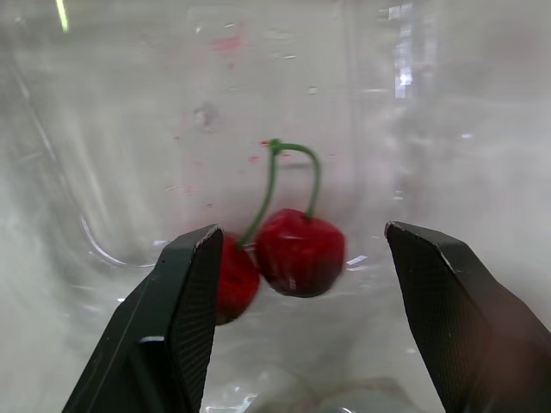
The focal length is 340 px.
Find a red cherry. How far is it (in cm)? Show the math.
Location: (299, 249)
Opposite edges: (257, 239), (340, 271)
Size in the image = sqrt((340 - 257)**2 + (271 - 239)**2) = 89 px
True size ~ 3.2 cm
Distance = focal length * true size / size in the image = 340 * 3.2 / 89 = 12.2 cm
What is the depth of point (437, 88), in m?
0.115
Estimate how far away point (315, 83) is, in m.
0.110
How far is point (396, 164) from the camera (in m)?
0.123
